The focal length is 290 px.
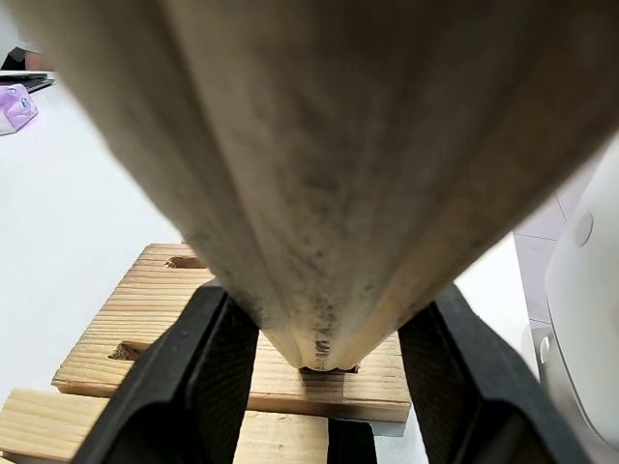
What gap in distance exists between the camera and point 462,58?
0.03 metres

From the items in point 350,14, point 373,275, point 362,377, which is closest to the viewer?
point 350,14

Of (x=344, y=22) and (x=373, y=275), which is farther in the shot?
(x=373, y=275)

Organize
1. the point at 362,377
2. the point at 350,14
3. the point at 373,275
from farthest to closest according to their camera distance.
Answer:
the point at 362,377
the point at 373,275
the point at 350,14

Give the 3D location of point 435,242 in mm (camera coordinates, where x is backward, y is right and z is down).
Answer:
(-46, 18, -1)

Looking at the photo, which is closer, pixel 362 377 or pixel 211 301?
pixel 211 301

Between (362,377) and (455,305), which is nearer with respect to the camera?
(455,305)

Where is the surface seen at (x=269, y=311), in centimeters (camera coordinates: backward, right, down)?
(-6.8, -1.1, 1.4)

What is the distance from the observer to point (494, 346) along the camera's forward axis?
0.193ft

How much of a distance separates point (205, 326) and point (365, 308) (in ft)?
0.11

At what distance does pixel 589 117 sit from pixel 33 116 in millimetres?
866

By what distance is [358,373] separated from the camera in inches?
5.62

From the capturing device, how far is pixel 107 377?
0.17 m

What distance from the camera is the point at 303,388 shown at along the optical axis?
142mm

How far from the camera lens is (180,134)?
3.4 cm

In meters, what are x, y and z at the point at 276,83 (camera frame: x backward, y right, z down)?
(-0.029, -0.004, -0.017)

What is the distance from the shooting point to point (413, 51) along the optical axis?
0.089ft

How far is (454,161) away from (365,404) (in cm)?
13.4

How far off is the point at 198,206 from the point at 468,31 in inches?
1.50

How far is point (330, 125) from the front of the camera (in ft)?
0.10

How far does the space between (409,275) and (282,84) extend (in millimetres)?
38

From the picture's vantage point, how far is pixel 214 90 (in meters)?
0.03
